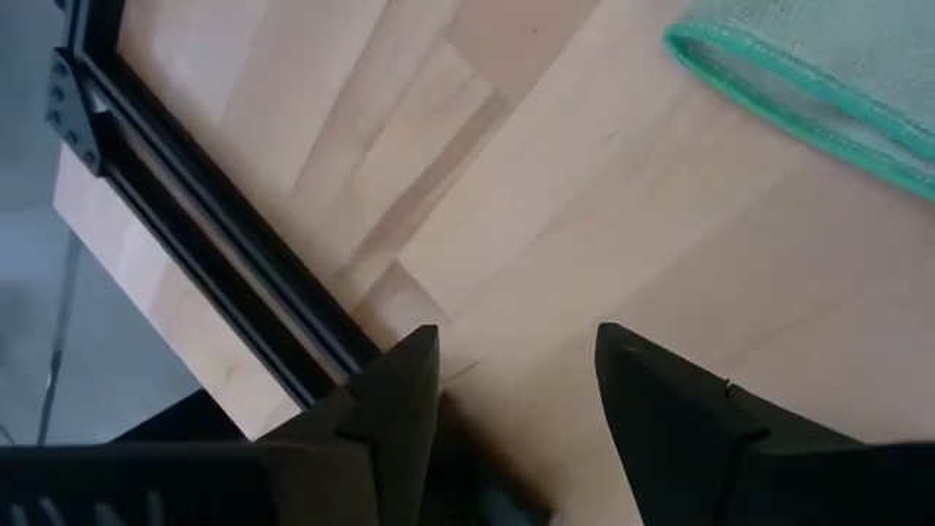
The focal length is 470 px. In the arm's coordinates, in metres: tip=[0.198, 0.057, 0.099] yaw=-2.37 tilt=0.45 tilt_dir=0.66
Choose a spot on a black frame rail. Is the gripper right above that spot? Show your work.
Black frame rail: pixel (192, 250)
Going straight down, the gripper lands at: (606, 243)
Error right in the picture ≈ -0.278 m
Error up in the picture ≈ -0.034 m
Picture right, in the arm's axes = (cos(yaw), sin(yaw)) = (cos(-2.37), sin(-2.37)) = (-0.717, -0.697)
Picture up, in the arm's axes = (-sin(yaw), cos(yaw)) = (0.697, -0.717)
Move = error right × picture right + error up × picture up = -0.278 × (-0.717, -0.697) + (-0.034) × (0.697, -0.717) = (0.176, 0.218) m
Target = tip + move = (0.198, 0.057) + (0.176, 0.218) = (0.374, 0.275) m
Length of the move = √(0.176² + 0.218²) = 0.280 m
Lined up (within 0.02 m)? 0.280 ≥ 0.02, so no
